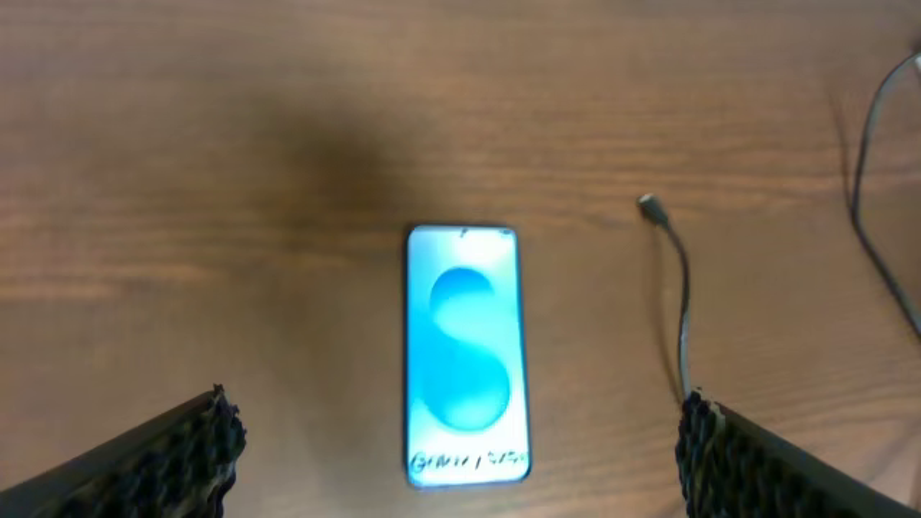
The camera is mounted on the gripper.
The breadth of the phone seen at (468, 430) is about 7.5 centimeters.
